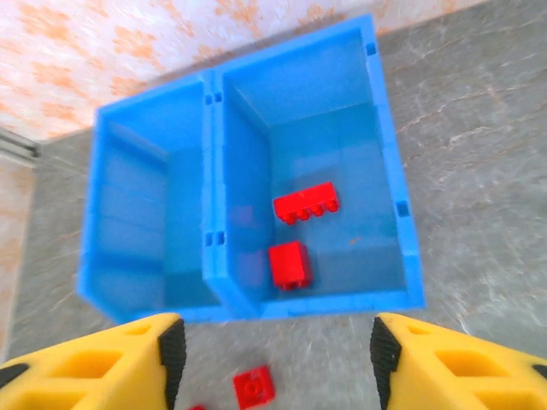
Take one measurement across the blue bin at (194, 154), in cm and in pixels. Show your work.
Actual size ≈ 23.9 cm
Edge pixels: (218, 65), (254, 317)
Size in pixels = √((254 - 218)² + (317 - 65)²) = 255 px
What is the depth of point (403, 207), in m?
0.229
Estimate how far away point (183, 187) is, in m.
0.436
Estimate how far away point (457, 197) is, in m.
0.320
